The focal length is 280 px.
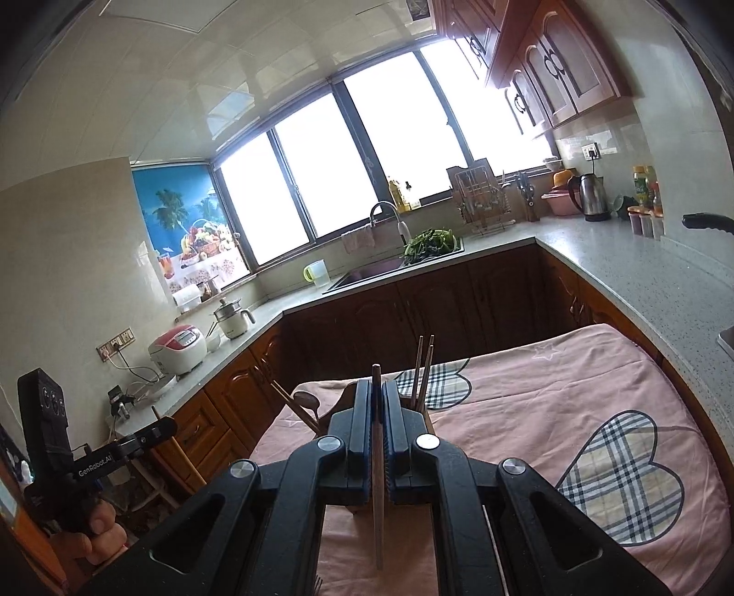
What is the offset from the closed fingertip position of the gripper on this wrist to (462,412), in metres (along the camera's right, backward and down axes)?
(0.151, -0.317, 0.131)

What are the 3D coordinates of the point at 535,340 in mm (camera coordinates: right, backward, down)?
(824, -1265, 131)

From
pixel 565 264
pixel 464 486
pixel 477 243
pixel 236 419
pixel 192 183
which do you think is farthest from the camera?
pixel 192 183

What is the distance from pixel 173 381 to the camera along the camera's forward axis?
104.4 centimetres

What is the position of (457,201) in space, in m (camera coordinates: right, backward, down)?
(0.474, -1.448, -0.637)

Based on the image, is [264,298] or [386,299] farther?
[264,298]

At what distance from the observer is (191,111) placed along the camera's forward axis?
3.864ft

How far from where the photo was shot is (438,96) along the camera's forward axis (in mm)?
1482

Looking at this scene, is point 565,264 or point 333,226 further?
point 333,226

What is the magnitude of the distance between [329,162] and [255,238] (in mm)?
958

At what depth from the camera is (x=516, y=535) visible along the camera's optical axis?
1.73 inches

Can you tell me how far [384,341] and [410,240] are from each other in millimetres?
629

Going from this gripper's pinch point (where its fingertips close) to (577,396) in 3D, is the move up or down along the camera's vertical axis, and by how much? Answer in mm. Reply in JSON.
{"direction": "down", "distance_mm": 94}

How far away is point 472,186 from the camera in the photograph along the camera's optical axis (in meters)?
1.394

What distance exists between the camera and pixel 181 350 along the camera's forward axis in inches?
42.90

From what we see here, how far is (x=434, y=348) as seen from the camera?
57.73 inches

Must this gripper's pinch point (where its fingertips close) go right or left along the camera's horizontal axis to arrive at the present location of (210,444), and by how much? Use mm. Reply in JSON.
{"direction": "left", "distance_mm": 691}

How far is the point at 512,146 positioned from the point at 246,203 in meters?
2.191

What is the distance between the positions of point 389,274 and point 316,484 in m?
1.355

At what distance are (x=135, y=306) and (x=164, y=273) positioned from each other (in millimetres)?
399

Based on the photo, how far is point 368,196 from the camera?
194.8cm

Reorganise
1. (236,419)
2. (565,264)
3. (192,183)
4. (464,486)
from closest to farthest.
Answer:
1. (464,486)
2. (565,264)
3. (236,419)
4. (192,183)

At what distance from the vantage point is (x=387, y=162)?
70.78 inches

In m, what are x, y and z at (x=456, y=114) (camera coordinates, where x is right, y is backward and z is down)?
(0.572, -1.520, -1.373)

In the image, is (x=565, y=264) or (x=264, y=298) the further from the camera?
(x=264, y=298)

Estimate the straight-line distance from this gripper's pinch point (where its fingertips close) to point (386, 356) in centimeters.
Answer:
145.2

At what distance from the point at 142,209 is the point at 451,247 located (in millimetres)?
2057
